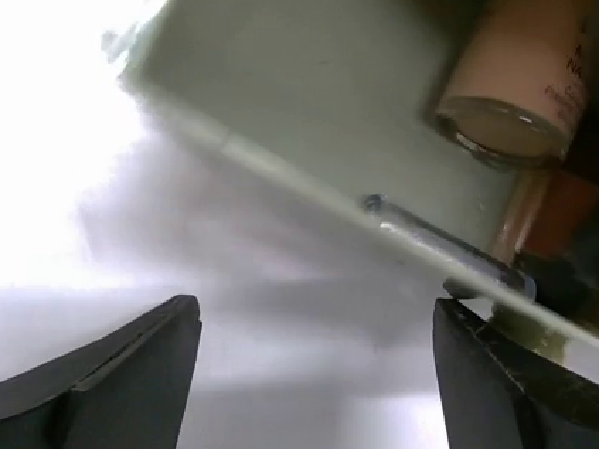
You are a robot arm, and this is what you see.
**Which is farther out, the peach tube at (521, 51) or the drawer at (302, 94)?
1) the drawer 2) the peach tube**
1)

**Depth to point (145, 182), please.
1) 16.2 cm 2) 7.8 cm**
1)

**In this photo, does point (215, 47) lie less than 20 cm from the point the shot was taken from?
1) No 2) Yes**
2)

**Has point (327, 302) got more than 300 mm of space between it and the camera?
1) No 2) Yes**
1)

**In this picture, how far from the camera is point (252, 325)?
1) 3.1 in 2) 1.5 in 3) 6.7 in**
3)

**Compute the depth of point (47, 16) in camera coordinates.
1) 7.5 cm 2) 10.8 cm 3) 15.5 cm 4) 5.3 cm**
3)

